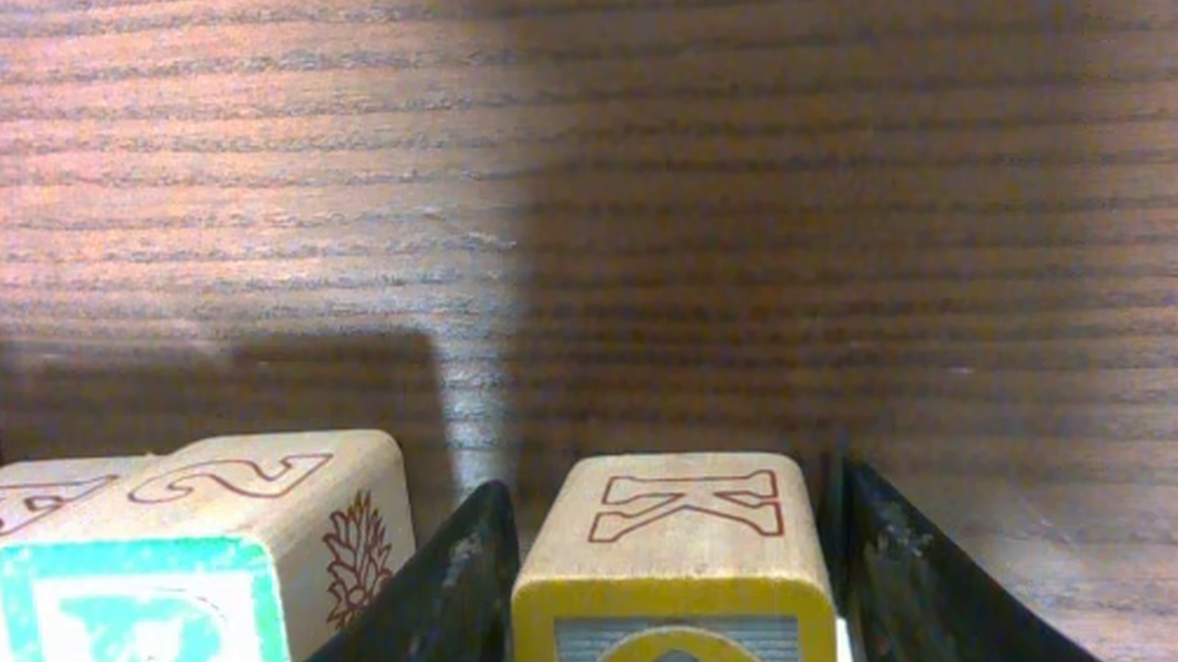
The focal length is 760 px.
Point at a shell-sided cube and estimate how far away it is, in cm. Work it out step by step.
Position in the image: (674, 599)
Edge pixels: (522, 572), (824, 572)
Size in the image = 824 - 522 = 302 px
Actual size ≈ 2.9 cm
Distance = focal length · actual size / size in the image = 760 · 2.9 / 302 = 7.3 cm
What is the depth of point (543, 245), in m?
0.097
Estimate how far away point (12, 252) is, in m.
0.103
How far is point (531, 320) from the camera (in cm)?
9.8
